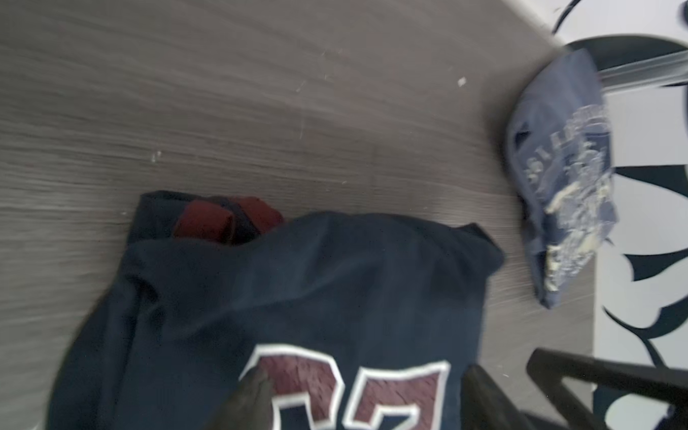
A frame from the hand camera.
How much further from the lens than the surface at <230, 140> is the surface at <673, 82> in mm? Answer in JSON.
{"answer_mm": 326}
depth check: the surface at <467, 20> vs the surface at <406, 339>, which is farther
Answer in JSON.
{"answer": "surface at <467, 20>"}
Does the camera see the surface at <7, 323> from a shorter distance than the surface at <224, 197>? Answer in JSON.
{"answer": true}
Say whether the surface at <261, 162> is located less than 300 mm from the camera that shot this. Answer in JSON.
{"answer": true}
I need the actual distance from the surface at <467, 20> to the surface at <7, 323>, not the on-screen one. I need it in mm. Answer in JSON.
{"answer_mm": 382}
